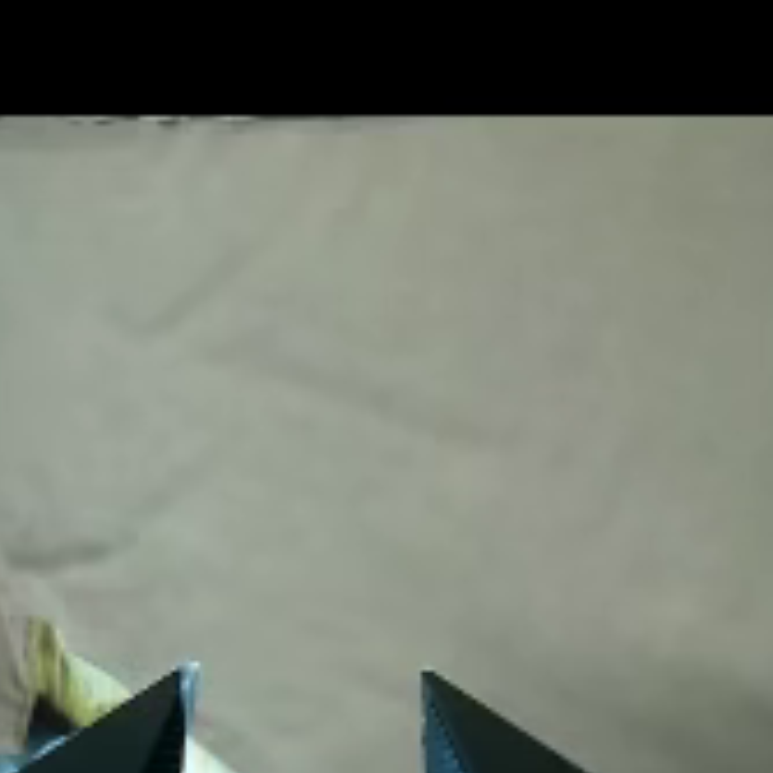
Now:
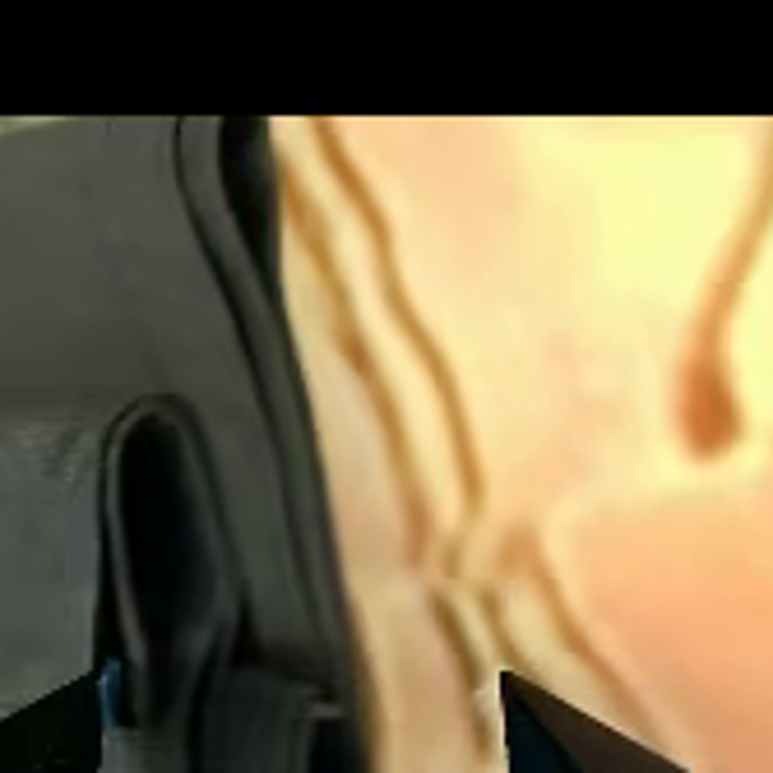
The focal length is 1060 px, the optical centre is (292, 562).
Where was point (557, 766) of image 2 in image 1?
on the gripper
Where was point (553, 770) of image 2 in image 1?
on the gripper
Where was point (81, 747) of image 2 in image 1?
on the gripper
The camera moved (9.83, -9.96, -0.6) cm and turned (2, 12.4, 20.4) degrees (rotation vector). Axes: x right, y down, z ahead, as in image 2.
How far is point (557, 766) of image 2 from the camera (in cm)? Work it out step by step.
Same point in image 1: it moves with the camera, so can't triangulate
Depth by eye ≈ 16.6 cm
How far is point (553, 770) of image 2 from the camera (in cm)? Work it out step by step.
Same point in image 1: it moves with the camera, so can't triangulate
Depth by eye ≈ 16.8 cm
